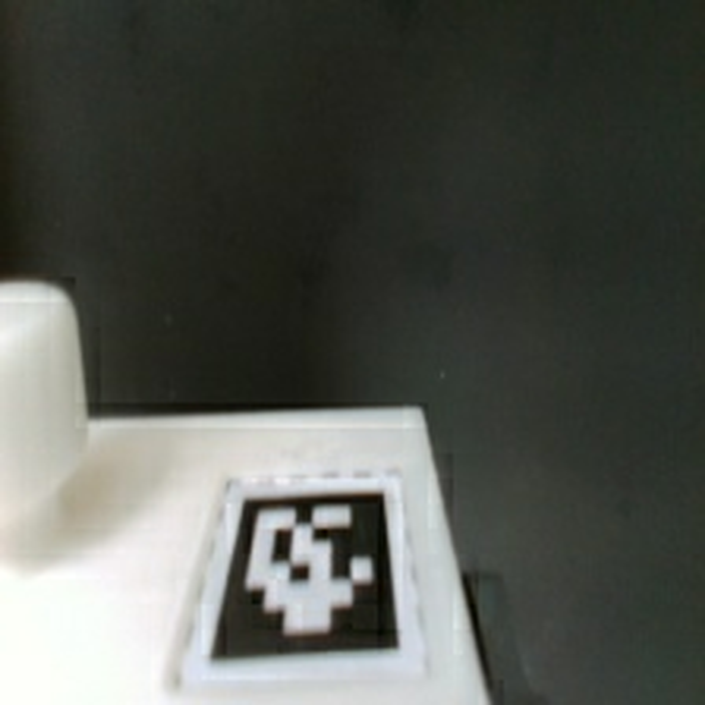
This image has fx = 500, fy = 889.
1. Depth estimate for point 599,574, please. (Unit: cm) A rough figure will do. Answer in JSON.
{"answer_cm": 15}
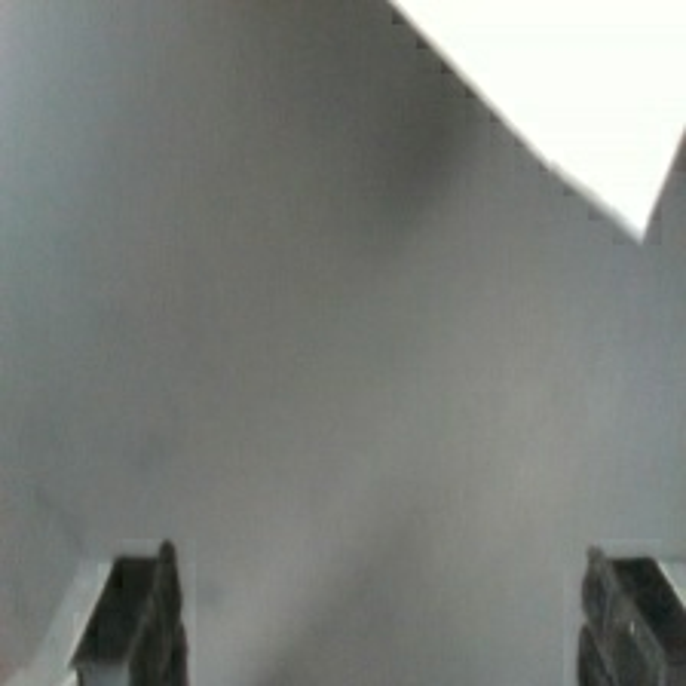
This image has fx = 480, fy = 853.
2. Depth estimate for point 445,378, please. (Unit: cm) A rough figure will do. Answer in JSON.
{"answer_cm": 14}
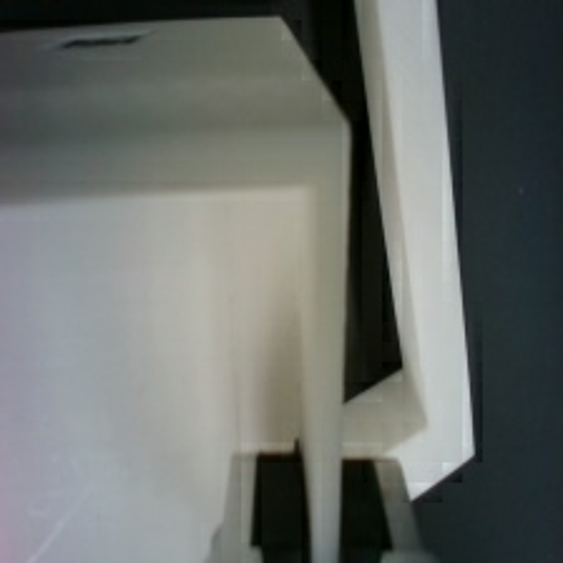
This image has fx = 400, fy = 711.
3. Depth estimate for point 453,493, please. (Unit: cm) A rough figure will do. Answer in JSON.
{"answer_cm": 23}
